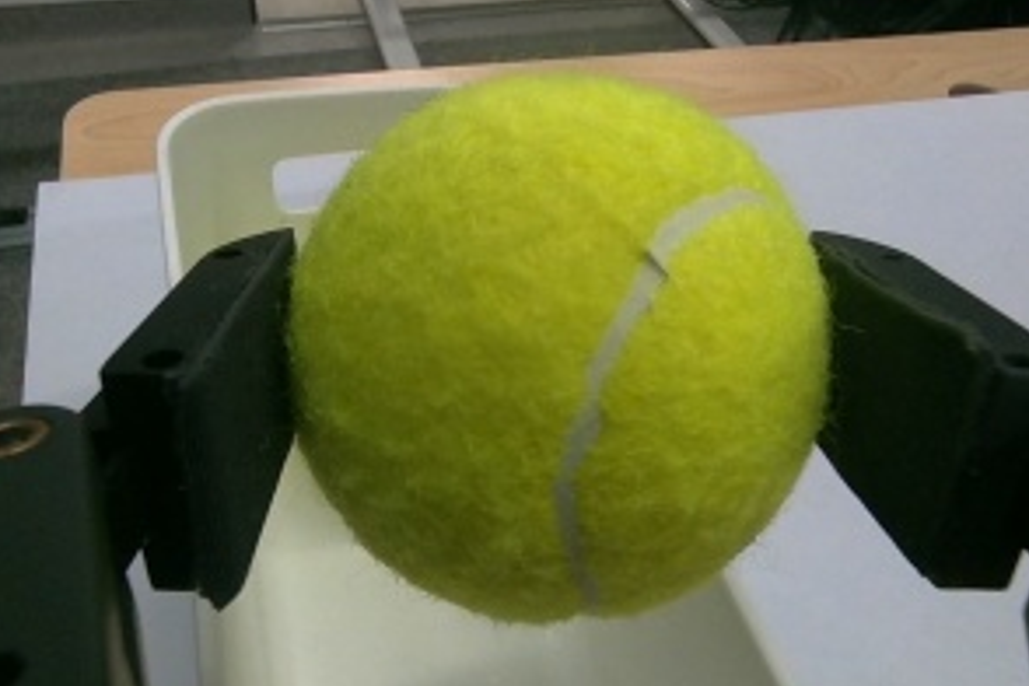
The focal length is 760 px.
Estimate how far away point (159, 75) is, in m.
1.548
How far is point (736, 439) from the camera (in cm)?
6.8
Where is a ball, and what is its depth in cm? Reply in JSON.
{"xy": [558, 341], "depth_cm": 6.3}
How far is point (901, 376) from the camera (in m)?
0.083
